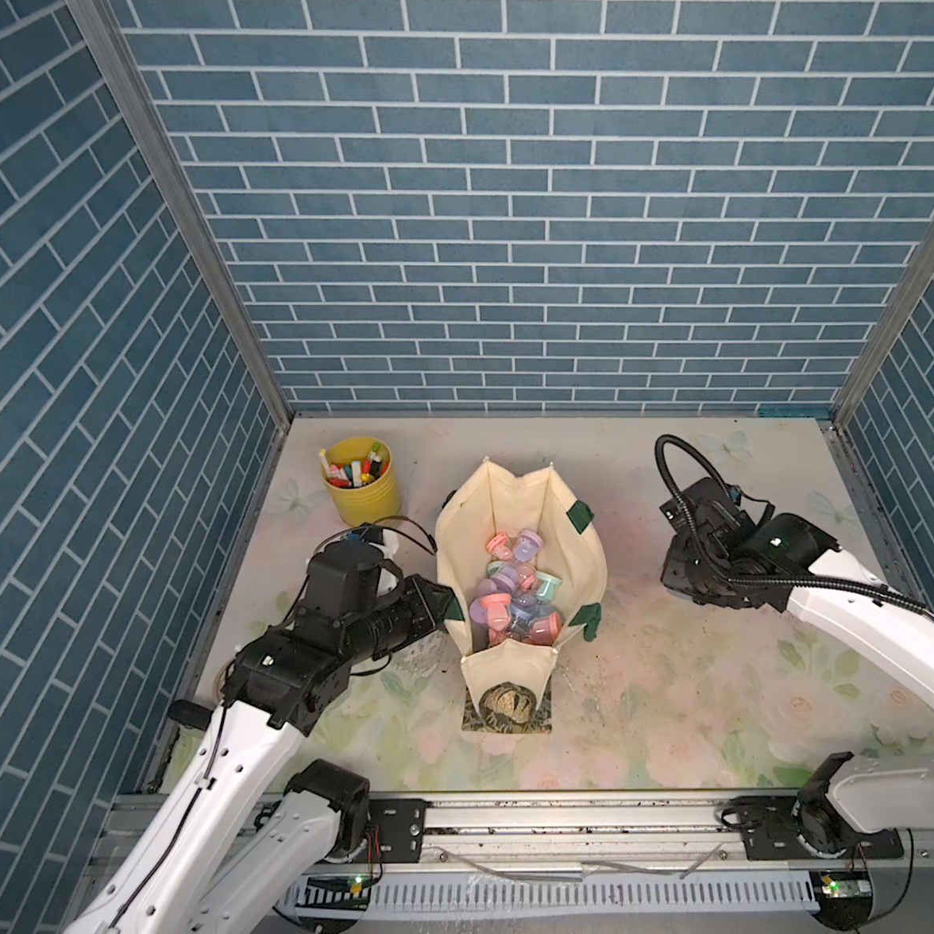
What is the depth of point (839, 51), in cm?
76.6
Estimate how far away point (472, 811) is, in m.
0.780
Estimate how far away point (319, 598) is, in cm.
54.0
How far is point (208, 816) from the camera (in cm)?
43.1
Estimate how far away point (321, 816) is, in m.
0.619
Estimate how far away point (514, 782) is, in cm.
79.1
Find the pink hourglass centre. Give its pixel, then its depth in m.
(497, 542), 0.971 m
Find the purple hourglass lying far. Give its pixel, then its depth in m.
(525, 542), 0.950 m
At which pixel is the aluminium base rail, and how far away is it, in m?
(495, 862), 0.736 m
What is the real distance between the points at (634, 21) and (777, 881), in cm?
109.1
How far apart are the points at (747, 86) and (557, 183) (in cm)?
28.8
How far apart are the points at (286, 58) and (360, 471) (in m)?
0.578
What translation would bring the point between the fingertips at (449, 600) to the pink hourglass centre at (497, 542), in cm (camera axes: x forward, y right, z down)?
22.4, 4.4, -4.4
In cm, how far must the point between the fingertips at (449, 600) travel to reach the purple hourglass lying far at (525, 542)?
22.7
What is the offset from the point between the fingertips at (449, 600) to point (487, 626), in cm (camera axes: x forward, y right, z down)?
6.8, 4.1, 5.2
